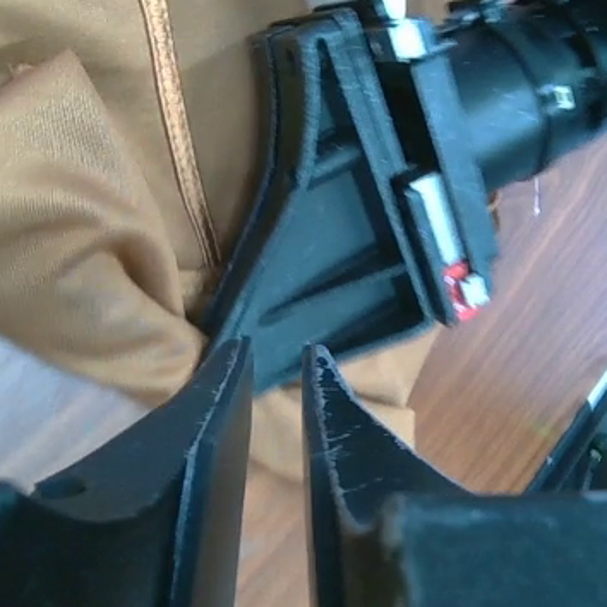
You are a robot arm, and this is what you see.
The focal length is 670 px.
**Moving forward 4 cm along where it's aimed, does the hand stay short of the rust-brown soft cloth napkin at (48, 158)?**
Yep.

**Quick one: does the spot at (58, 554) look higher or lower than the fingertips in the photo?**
Lower.

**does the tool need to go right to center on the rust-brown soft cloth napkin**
Nope.

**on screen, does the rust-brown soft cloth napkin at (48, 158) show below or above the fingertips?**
Above.

